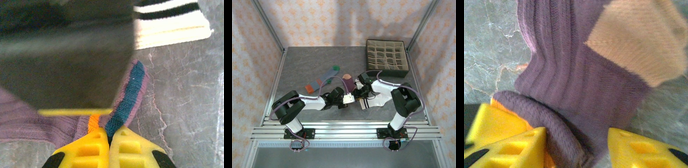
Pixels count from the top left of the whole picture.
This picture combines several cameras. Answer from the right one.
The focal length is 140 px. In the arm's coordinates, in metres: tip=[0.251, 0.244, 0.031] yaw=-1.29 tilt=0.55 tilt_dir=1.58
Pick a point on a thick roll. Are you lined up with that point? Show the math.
Thick roll: at (551, 129)
Going straight down, the gripper lands at: (577, 134)
Offset right in the picture ~ -0.014 m
Offset up in the picture ~ 0.004 m
Picture right, in the arm's axes = (cos(yaw), sin(yaw)) = (cos(-1.29), sin(-1.29)) = (0.277, -0.961)
Picture up, in the arm's axes = (-sin(yaw), cos(yaw)) = (0.961, 0.277)
Move = offset right * picture right + offset up * picture up = -0.014 * (0.277, -0.961) + 0.004 * (0.961, 0.277) = (0.000, 0.015) m
New position = tip + move = (0.251, 0.244) + (0.000, 0.015) = (0.251, 0.259) m
Length of the move = sqrt(0.000**2 + 0.015**2) = 0.015 m
Lined up (within 0.02 m)? 0.015 < 0.02, so yes
